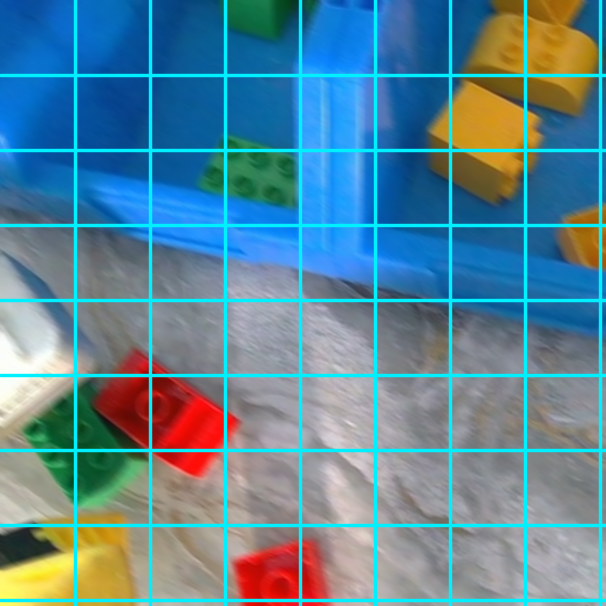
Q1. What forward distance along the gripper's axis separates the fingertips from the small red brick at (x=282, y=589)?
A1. Around 0.099 m.

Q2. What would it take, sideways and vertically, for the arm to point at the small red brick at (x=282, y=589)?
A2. Left by 0.037 m; down by 0.113 m.

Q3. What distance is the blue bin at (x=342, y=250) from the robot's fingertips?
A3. Around 0.150 m.

